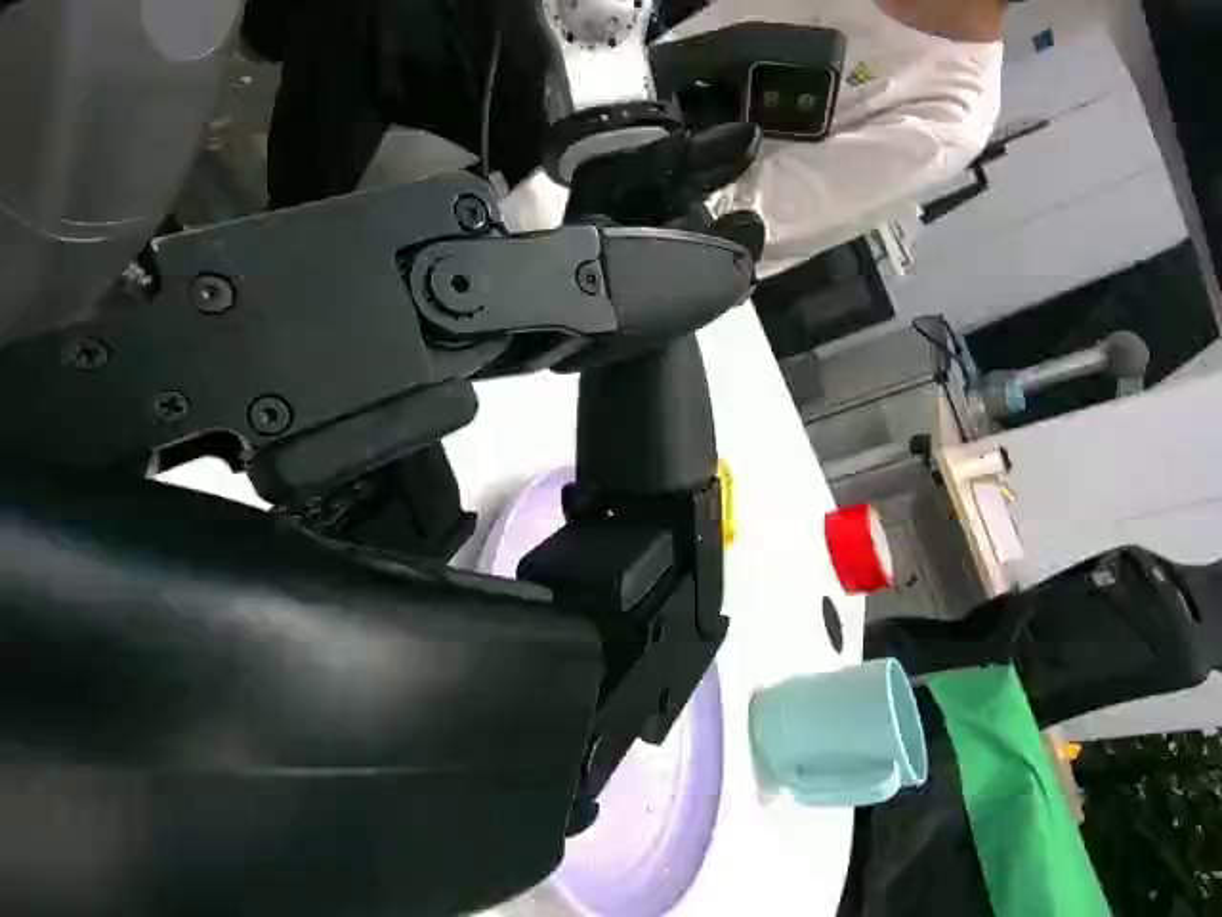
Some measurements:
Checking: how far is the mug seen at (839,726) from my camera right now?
~0.464 m

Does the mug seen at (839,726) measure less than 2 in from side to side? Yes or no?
no

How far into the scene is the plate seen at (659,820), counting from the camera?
~0.346 m

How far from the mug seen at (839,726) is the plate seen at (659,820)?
~0.168 m

